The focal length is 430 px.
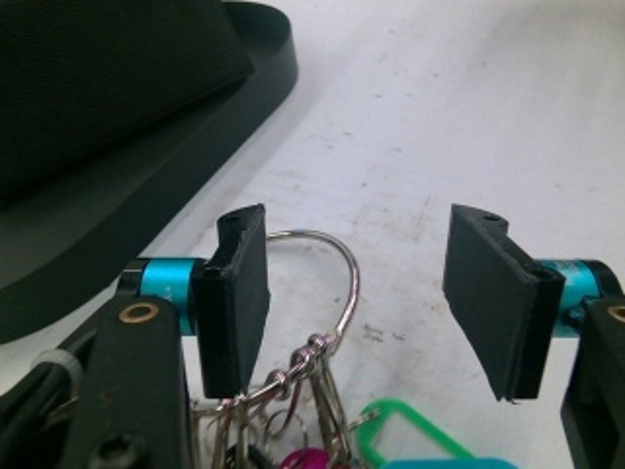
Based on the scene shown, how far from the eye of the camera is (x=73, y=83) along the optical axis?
0.25 m

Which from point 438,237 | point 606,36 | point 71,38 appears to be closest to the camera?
point 438,237

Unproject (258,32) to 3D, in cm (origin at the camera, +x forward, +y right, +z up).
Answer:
(32.8, -4.1, 15.6)

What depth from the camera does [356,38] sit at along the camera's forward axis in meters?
0.33

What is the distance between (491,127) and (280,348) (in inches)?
6.48

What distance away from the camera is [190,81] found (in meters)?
0.28

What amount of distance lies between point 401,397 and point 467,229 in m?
0.07

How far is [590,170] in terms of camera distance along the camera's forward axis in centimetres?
19.9

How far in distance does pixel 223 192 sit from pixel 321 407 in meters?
0.13

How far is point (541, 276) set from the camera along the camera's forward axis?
77mm

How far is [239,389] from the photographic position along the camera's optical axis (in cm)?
8.3

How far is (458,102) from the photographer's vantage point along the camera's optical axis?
25.0cm

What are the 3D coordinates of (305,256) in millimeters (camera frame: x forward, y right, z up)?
(193, -3, -10)

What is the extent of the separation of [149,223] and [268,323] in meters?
0.08

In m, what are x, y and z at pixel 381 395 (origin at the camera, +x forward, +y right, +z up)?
(0.148, 0.024, -0.056)

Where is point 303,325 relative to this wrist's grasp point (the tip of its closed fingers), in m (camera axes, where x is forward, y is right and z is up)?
(0.057, -0.015, -0.029)

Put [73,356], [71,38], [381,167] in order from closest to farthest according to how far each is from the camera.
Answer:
[73,356] < [381,167] < [71,38]

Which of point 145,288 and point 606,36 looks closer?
point 145,288

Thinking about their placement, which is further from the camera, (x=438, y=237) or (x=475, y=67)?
(x=475, y=67)

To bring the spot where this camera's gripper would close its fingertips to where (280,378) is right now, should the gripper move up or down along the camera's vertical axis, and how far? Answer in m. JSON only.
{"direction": "down", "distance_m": 0.036}

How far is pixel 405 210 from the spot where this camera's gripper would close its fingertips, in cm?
9.7

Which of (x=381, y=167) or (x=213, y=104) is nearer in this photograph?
(x=381, y=167)

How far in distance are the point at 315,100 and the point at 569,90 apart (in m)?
0.15

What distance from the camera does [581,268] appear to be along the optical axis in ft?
0.27

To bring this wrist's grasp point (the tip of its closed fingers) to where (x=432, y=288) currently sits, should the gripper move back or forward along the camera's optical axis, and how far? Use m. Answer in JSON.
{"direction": "forward", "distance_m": 0.059}

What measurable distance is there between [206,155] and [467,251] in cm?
16.6

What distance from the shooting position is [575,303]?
0.08 metres
